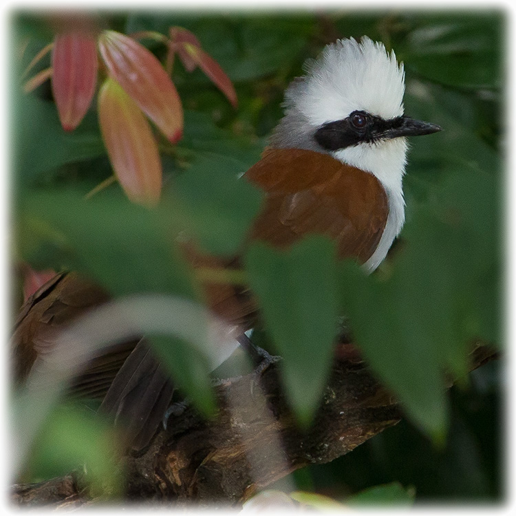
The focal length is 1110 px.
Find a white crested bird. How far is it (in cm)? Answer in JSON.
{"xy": [302, 199], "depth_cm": 51.4}
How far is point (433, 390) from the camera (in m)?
0.33
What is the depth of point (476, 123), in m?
0.70
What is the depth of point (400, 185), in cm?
62.9
